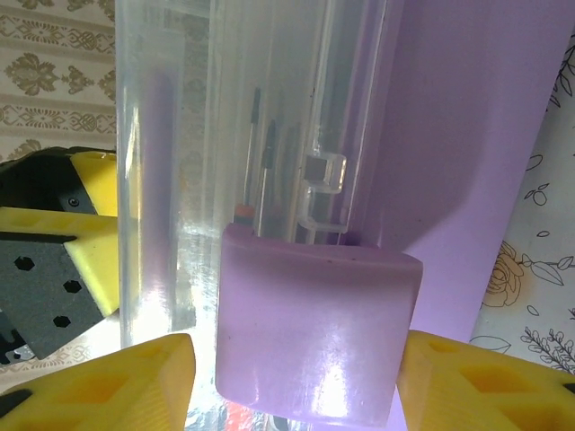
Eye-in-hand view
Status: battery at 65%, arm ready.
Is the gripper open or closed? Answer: The gripper is open, with its fingers apart.
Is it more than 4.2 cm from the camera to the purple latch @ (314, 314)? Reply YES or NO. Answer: YES
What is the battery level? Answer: 65%
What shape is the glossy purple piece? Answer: Roughly square, with rounded corners
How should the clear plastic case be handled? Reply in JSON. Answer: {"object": "clear plastic case", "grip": "gentle", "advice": "Avoid squeezing hard, as the plastic may crack, and keep it level so the contents don't shift."}
